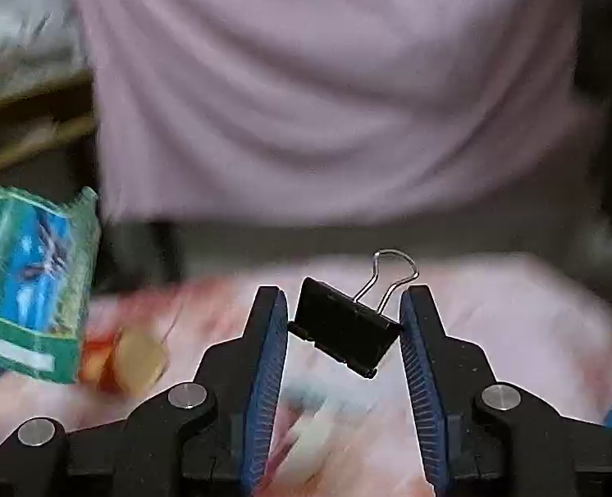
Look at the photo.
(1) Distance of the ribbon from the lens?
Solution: Can't see any ribbon.
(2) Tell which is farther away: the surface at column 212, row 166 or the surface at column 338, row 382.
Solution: The surface at column 212, row 166.
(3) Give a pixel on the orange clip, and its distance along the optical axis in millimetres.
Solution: No orange clip in view.
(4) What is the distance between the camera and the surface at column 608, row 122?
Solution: 475 mm.
